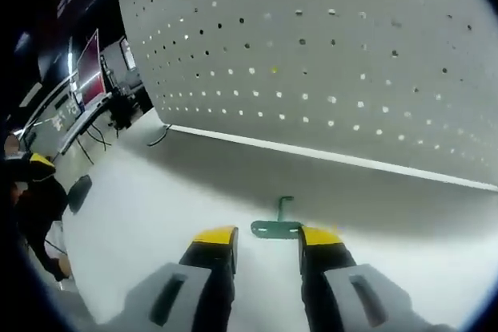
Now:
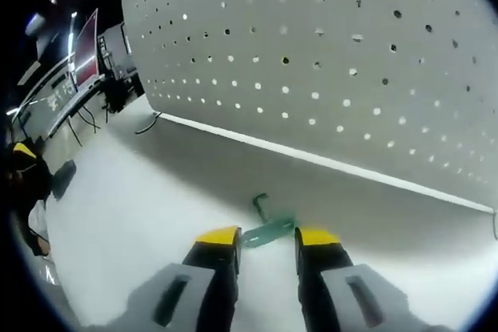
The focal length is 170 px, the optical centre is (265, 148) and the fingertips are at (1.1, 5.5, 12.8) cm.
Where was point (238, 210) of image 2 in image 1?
[256, 207]
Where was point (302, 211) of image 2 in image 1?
[315, 206]
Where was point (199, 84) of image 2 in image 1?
[205, 96]
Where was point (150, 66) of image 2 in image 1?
[157, 81]
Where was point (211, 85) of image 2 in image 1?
[216, 96]
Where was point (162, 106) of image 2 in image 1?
[171, 118]
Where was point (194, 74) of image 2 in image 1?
[199, 86]
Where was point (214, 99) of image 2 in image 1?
[220, 108]
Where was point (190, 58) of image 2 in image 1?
[195, 73]
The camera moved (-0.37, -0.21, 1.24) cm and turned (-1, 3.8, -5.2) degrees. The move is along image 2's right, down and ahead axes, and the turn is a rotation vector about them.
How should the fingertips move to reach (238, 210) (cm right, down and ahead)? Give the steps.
Match in image 1: (256, 207)
Lens distortion: small
Corrected for the turn = (256, 207) rotated by (1, -3.8, 5.2) degrees = (240, 203)
Disparity in y = 203 - 210 = -7 px, too small to triangulate
Depth by eye ≈ 14.2 cm
Right of the camera ≈ -2.4 cm
Down from the camera ≈ 5.5 cm
Offset = (right, down, depth) - fingertips = (-2.4, 5.5, 14.2) - (1.1, 5.5, 12.8) = (-3.5, 0.0, 1.4) cm
Between the fingers? maybe
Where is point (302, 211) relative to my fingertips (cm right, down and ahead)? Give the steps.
Match in image 1: (315, 206)
Lens distortion: small
Corrected for the turn = (315, 206) rotated by (1, -3.8, 5.2) degrees = (298, 205)
Disparity in y = 205 - 211 = -6 px, too small to triangulate
Depth by eye ≈ 13.8 cm
Right of the camera ≈ 3.2 cm
Down from the camera ≈ 5.5 cm
Offset = (right, down, depth) - fingertips = (3.2, 5.5, 13.8) - (1.1, 5.5, 12.8) = (2.1, 0.0, 1.0) cm
Between the fingers? maybe
